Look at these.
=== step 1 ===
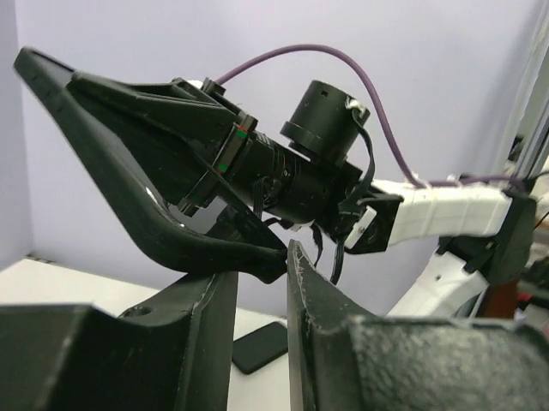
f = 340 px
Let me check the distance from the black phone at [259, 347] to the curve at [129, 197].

615 millimeters.

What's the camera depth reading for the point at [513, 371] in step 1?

31 millimeters.

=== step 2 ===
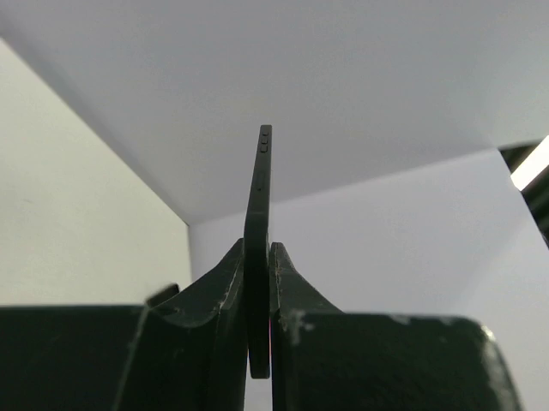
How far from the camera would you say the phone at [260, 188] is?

131 millimeters.

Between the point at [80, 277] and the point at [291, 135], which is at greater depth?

The point at [291, 135].

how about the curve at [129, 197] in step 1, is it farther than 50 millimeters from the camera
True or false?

True.

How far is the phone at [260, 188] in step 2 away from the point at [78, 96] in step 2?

558 millimeters.

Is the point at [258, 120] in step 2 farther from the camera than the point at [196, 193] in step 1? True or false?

True.

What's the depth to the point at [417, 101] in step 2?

723 millimeters.

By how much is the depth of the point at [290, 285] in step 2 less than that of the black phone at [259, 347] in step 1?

556 millimeters.

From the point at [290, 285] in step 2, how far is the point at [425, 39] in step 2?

640 millimeters.

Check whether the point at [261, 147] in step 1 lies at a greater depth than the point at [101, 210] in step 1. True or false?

False.

